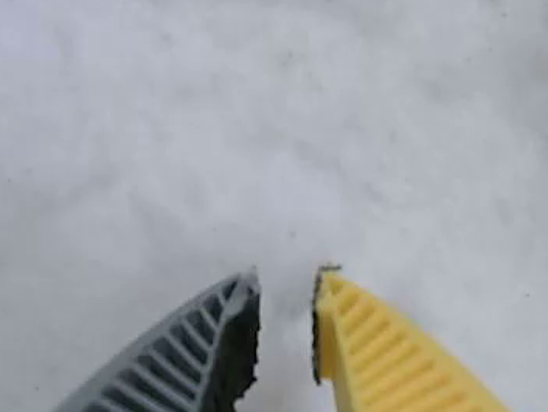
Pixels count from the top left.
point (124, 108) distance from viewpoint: 18cm
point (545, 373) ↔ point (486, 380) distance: 1cm
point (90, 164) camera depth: 18cm
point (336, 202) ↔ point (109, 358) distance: 6cm
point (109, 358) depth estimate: 17cm
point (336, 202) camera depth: 16cm
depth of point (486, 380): 14cm
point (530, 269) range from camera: 15cm
